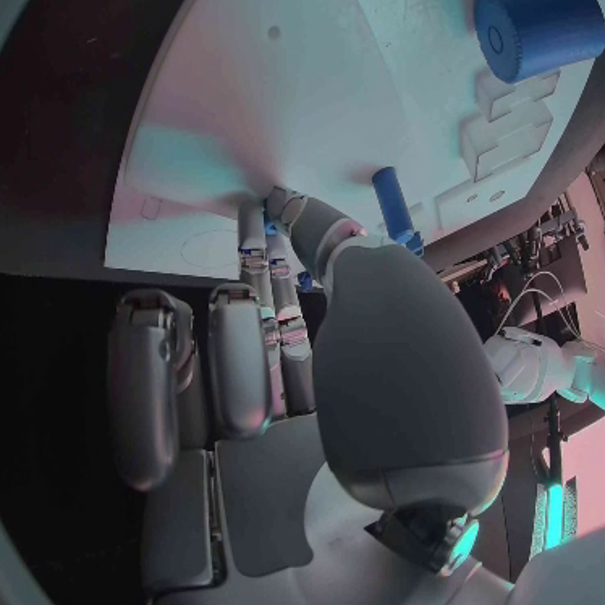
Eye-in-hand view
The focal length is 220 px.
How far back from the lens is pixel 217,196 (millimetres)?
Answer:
Roughly 122 millimetres.
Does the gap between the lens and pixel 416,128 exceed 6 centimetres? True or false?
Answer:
True.
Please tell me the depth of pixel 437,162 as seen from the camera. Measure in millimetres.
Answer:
Roughly 134 millimetres.
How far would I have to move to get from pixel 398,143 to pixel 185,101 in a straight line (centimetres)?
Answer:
Roughly 12.1 centimetres.
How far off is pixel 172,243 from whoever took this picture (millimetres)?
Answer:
Roughly 160 millimetres.
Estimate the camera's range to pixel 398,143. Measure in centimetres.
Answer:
Roughly 11.4 centimetres.
